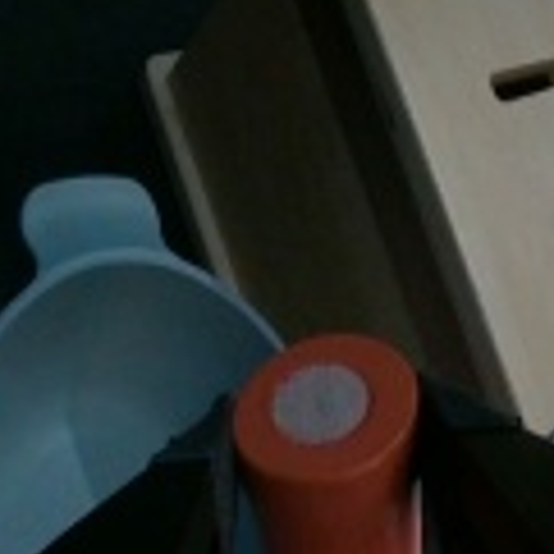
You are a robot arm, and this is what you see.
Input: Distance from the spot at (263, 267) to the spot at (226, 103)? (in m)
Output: It comes to 0.047 meters.
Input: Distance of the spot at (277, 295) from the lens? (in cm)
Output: Looks like 26.0 centimeters.
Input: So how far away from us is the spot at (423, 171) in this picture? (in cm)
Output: Depth: 19.8 centimeters.
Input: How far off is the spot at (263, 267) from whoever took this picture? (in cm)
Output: It's roughly 26.3 centimeters from the lens.
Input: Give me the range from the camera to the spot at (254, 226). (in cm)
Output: Depth: 26.3 centimeters.
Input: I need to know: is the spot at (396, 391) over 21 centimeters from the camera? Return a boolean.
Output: false
